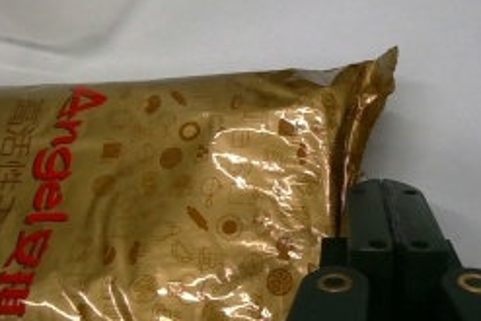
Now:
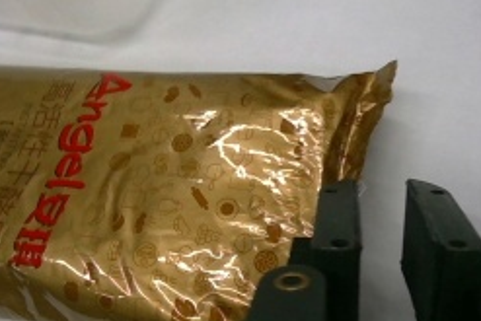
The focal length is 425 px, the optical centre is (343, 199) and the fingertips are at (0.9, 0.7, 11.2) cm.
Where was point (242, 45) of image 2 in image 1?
[223, 51]
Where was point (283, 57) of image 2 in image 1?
[271, 57]
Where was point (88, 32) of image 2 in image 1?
[53, 41]
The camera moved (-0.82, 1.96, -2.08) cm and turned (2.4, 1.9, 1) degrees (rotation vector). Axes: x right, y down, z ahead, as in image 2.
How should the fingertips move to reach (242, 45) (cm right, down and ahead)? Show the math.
Same point in image 1: (223, 51)
Lens distortion: small
Corrected for the turn = (223, 51) rotated by (-2.4, -1.9, -1) degrees = (207, 72)
Parallax in x = 207 - 242 = -35 px
Pixels from centre = 207 - 343 = -136 px
Depth = (focal length × move right - pixels from centre × move ahead) / parallax = (425 × (-0.82) - (-136) × (-2.08)) / (-35) = (-348.5 - 282.88) / (-35) = -631.38 / (-35) = 18.0 cm
Right of the camera = (x - centre x) × depth / focal length = (242 - 343) × 18.0 / 425 = -4.3 cm
Down from the camera = (y - centre y) × depth / focal length = (45 - 199) × 18.0 / 425 = -6.5 cm
Offset = (right, down, depth) - fingertips = (-4.3, -6.5, 18.0) - (0.9, 0.7, 11.2) = (-5.2, -7.2, 6.8) cm
Is that point where the fingertips would close? no
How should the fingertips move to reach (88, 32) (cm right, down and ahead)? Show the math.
Same point in image 1: (53, 41)
Lens distortion: small
Corrected for the turn = (53, 41) rotated by (-2.4, -1.9, -1) degrees = (34, 63)
Parallax in x = 34 - 88 = -54 px
Pixels from centre = 34 - 343 = -309 px
Depth = (focal length × move right - pixels from centre × move ahead) / parallax = (425 × (-0.82) - (-309) × (-2.08)) / (-54) = (-348.5 - 642.72) / (-54) = -991.22 / (-54) = 18.4 cm
Right of the camera ≈ -11.2 cm
Down from the camera ≈ -7.4 cm
Offset = (right, down, depth) - fingertips = (-11.2, -7.4, 18.4) - (0.9, 0.7, 11.2) = (-12.1, -8.1, 7.2) cm
Is that point where the fingertips would close? no
